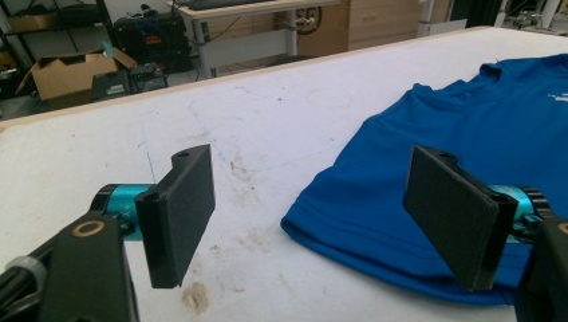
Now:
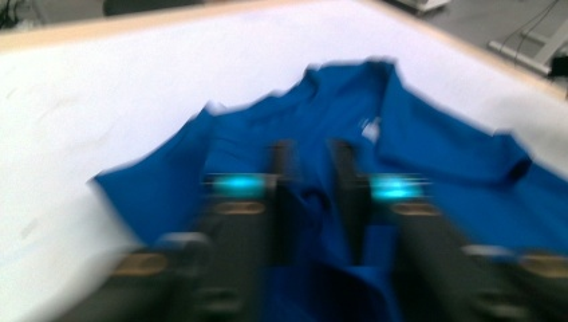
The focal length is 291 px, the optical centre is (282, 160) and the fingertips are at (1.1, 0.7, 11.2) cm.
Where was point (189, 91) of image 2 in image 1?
[392, 83]
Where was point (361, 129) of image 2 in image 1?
[552, 97]
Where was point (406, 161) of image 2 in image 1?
out of view
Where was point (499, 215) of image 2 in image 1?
out of view
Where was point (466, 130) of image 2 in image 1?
out of view
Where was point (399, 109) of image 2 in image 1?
out of view
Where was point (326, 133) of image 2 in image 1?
[519, 101]
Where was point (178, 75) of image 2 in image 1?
[379, 76]
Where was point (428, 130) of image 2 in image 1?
out of view
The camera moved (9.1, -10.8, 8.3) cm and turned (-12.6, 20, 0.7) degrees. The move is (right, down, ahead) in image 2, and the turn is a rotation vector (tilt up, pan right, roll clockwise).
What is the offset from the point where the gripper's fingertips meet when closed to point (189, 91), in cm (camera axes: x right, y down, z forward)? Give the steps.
Match in image 1: (392, 83)
Lens distortion: small
Without the rotation = (392, 83) rotated by (12.6, -20, -0.7) degrees = (288, 16)
Shift in x = 288 - 189 = 99 px
Pixels from centre = 288 - 282 = 6 px
Depth = (focal length * move right - pixels from centre * move ahead) / shift = (291 * 9.1 - 6 * 8.3) / 99 = (2648.1 - 49.8) / 99 = 2598.3 / 99 = 26.2 cm
Right of the camera = (x - centre x) * depth / focal length = (189 - 282) * 26.2 / 291 = -8.4 cm
Down from the camera = (y - centre y) * depth / focal length = (91 - 160) * 26.2 / 291 = -6.2 cm
Offset = (right, down, depth) - fingertips = (-8.4, -6.2, 26.2) - (1.1, 0.7, 11.2) = (-9.5, -6.9, 15.0) cm
Between the fingers? no
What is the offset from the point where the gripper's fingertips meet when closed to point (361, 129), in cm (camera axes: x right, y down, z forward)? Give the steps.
Match in image 1: (552, 97)
Lens distortion: small
Without the rotation = (552, 97) rotated by (12.6, -20, -0.7) degrees = (414, 45)
Shift in y = 45 - 129 = -84 px
Pixels from centre = 45 - 160 = -115 px
Depth = (focal length * move down - pixels from centre * move ahead) / shift = (291 * (-10.8) - (-115) * 8.3) / (-84) = (-3142.8 - (-954.5)) / (-84) = -2188.3 / (-84) = 26.1 cm
Right of the camera = (x - centre x) * depth / focal length = (361 - 282) * 26.1 / 291 = 7.1 cm
Down from the camera = (y - centre y) * depth / focal length = (129 - 160) * 26.1 / 291 = -2.8 cm
Offset = (right, down, depth) - fingertips = (7.1, -2.8, 26.1) - (1.1, 0.7, 11.2) = (6.0, -3.5, 14.9) cm
Between the fingers? no
